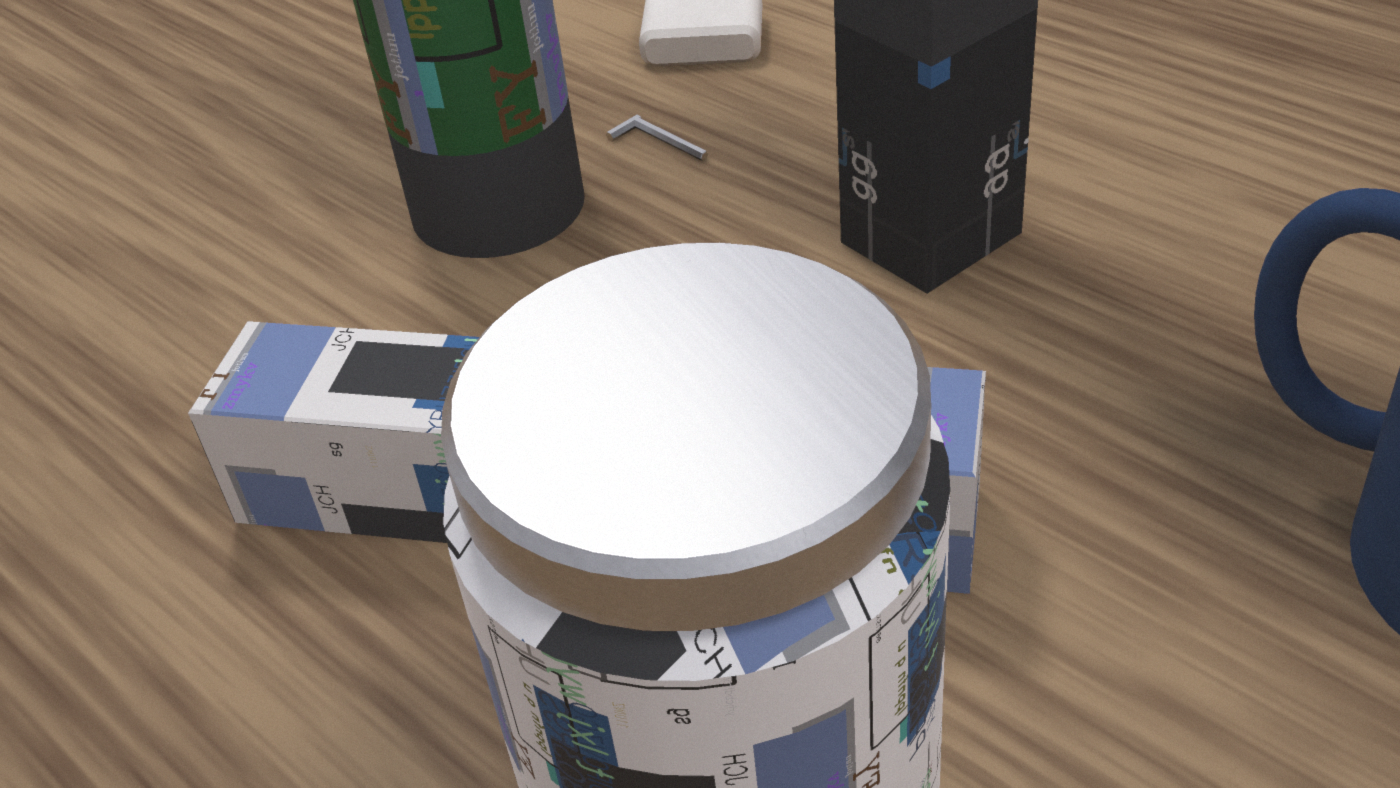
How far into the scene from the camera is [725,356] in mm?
232

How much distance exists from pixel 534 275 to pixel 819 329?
26.4 centimetres

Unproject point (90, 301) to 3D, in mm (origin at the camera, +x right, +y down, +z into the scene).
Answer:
(-201, -31, 497)

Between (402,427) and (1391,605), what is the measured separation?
0.24 meters

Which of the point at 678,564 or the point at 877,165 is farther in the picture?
the point at 877,165

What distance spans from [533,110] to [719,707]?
0.955 ft

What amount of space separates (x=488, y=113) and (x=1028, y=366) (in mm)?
179

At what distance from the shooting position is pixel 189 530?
41.4 centimetres

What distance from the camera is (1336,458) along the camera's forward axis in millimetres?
397

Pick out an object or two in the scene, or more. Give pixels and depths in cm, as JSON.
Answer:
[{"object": "jar", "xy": [703, 527], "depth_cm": 20.6}]

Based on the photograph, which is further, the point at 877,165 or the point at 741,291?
the point at 877,165

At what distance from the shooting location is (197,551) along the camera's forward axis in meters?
0.41

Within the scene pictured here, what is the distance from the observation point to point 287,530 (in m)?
0.41

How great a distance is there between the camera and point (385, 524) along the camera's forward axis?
15.79 inches

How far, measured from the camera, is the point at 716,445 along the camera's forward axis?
217 mm

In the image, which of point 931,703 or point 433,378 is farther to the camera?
point 433,378

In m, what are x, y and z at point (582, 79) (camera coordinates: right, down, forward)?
(-0.045, -0.120, 0.576)

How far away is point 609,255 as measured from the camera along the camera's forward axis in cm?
49.1
